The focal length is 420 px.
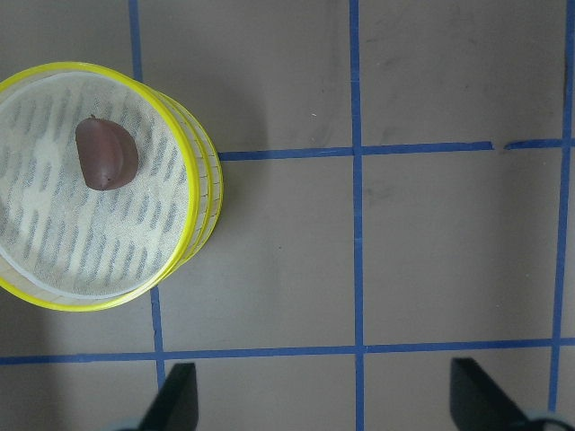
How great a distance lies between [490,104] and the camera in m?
0.46

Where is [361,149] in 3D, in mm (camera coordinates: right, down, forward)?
(78, -72, 473)

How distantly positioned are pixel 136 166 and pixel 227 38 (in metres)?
0.18

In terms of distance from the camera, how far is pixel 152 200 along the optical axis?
0.40 meters

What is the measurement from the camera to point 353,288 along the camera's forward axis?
1.626 ft

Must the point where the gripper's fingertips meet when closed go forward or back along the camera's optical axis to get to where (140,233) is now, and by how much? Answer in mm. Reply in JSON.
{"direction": "forward", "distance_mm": 243}

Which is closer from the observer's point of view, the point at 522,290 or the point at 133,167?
the point at 133,167

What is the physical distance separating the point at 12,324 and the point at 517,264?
615mm

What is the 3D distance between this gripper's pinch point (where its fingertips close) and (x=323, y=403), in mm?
399

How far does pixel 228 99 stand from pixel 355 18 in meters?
0.17

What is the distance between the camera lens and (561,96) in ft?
1.51

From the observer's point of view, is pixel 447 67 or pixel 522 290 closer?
pixel 447 67

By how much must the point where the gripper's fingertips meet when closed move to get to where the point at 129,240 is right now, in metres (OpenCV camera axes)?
(-0.169, -0.033, 0.244)

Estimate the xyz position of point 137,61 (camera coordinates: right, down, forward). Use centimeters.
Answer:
(-17.3, -16.9, 46.3)

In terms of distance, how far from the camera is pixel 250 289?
49.7 cm

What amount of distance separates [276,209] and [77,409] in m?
0.36

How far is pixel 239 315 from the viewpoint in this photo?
502mm

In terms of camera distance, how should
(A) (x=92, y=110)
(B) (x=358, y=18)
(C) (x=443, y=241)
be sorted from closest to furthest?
(A) (x=92, y=110) → (B) (x=358, y=18) → (C) (x=443, y=241)

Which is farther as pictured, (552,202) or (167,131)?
(552,202)

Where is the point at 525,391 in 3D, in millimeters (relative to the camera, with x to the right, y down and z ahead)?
(287, 221, 510)

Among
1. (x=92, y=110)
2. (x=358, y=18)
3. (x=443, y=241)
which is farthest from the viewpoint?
(x=443, y=241)

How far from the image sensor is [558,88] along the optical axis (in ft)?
1.51

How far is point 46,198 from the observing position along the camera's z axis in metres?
0.40

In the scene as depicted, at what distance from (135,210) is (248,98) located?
176mm

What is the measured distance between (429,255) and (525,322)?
0.14 m

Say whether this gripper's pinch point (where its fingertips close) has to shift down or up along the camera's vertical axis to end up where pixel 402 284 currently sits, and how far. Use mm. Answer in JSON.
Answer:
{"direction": "down", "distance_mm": 25}

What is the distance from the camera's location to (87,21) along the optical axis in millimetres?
458
